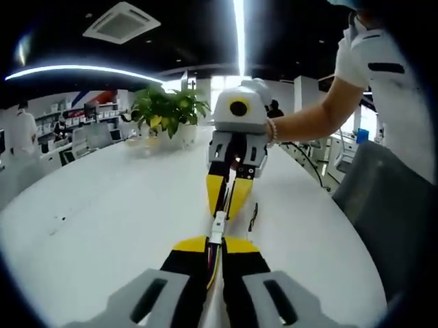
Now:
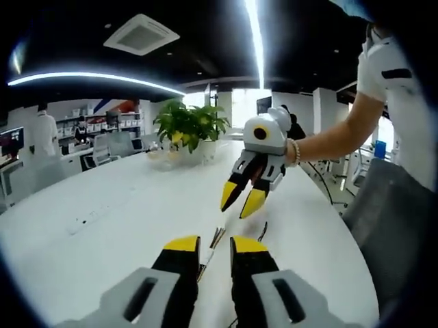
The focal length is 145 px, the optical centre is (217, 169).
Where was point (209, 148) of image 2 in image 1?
[189, 132]
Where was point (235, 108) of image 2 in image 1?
[214, 95]
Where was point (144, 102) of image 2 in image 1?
[122, 92]
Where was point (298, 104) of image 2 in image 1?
[279, 92]
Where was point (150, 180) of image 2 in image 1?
[129, 168]
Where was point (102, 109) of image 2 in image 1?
[80, 102]
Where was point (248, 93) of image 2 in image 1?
[228, 80]
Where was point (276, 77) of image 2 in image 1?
[257, 65]
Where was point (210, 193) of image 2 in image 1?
[193, 178]
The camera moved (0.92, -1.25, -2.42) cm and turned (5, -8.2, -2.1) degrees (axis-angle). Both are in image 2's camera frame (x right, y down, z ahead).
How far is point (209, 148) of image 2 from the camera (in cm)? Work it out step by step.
In image 1: (189, 132)
Lens distortion: small
Without the rotation = (189, 132) rotated by (-5, 8.2, 2.1) degrees = (211, 145)
Parallax in y = 145 - 148 = -3 px, too small to triangulate
Depth ≈ 68.3 cm
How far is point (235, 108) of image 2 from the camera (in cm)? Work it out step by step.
In image 1: (214, 95)
Lens distortion: too large to triangulate
Depth ≈ 525.5 cm
